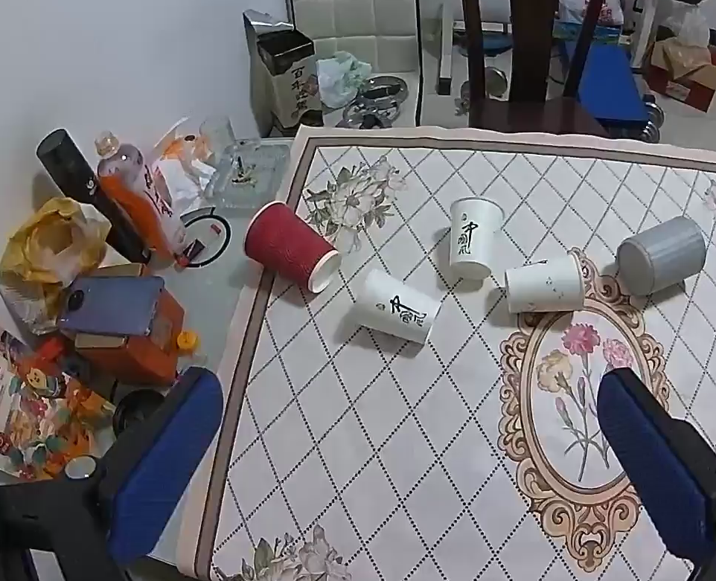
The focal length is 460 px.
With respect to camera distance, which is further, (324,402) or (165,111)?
(165,111)

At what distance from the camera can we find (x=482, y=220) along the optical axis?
1.764ft

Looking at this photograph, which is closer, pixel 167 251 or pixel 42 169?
pixel 42 169

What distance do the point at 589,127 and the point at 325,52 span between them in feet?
2.779

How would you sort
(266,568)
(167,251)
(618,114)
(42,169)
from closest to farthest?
(266,568) < (42,169) < (167,251) < (618,114)

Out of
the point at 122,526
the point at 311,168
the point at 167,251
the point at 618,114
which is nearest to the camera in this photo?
the point at 122,526

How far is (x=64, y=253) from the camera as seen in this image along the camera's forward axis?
1.613 feet

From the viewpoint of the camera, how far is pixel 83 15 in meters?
0.491

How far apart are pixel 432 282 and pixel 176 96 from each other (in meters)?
0.614

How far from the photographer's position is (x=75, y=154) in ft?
1.574

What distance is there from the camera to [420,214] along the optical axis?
632 mm

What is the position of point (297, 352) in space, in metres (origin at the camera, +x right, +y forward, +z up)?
(-0.074, 0.551, -0.076)

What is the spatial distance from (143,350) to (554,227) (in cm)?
55.5

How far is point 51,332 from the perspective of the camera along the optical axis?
0.499 m

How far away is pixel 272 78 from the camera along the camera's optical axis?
1.038m

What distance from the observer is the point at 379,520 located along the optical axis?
0.438 meters

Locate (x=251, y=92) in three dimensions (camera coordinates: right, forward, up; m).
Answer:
(-0.292, 1.105, 0.512)

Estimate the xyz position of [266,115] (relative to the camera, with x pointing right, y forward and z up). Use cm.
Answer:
(-26.5, 119.3, 47.9)

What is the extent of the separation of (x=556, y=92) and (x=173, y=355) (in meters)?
1.555

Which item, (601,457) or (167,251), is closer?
(601,457)

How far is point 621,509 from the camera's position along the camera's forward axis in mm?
393

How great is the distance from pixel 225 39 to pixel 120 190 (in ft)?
1.951

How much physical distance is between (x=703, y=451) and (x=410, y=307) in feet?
1.406
